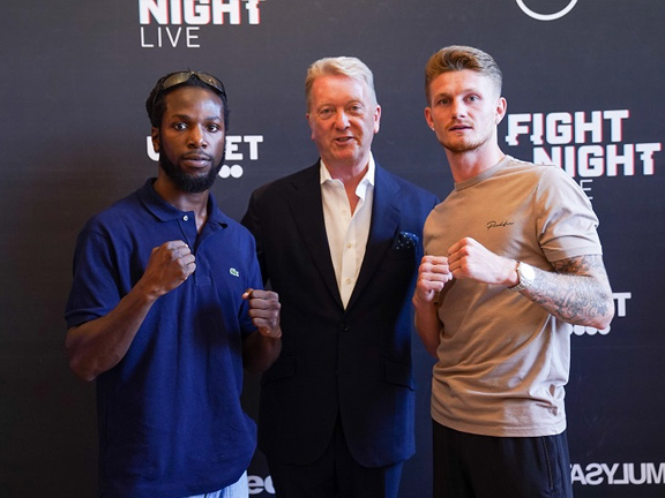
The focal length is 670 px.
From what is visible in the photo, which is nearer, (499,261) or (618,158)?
(499,261)

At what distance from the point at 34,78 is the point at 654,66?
2.40m

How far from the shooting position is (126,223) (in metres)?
1.71

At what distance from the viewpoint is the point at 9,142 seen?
2582mm

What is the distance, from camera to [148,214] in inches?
69.3

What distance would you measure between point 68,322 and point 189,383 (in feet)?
1.11

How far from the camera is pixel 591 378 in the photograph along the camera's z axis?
2.62 metres

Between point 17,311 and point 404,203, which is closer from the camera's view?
point 404,203

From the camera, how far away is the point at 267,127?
2612 millimetres

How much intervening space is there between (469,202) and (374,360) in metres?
0.59

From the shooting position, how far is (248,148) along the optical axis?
262cm

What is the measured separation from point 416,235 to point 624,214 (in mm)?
980

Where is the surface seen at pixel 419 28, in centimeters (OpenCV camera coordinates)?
(34, -86, 259)

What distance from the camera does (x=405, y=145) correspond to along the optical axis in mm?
2621

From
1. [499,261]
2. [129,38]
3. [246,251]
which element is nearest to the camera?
[499,261]

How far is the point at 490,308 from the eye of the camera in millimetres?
1768

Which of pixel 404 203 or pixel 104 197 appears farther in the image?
pixel 104 197

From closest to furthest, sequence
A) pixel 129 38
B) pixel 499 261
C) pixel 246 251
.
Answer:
pixel 499 261, pixel 246 251, pixel 129 38

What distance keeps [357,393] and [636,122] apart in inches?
60.9

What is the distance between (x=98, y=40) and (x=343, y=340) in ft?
4.98

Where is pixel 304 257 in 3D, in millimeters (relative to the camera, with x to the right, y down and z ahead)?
(-90, 28, 2134)

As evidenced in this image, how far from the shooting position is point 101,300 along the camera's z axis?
1.64 meters

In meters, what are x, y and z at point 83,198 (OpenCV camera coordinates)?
(-0.96, -0.19, 2.60)
